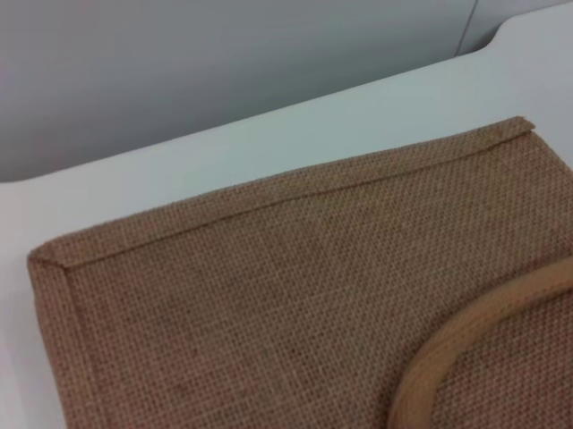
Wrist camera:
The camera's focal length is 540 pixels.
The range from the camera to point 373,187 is 269mm.
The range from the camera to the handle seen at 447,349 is 221mm.
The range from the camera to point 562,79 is 364mm.
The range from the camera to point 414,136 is 315mm.
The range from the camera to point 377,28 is 363mm.
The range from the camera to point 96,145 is 328mm.
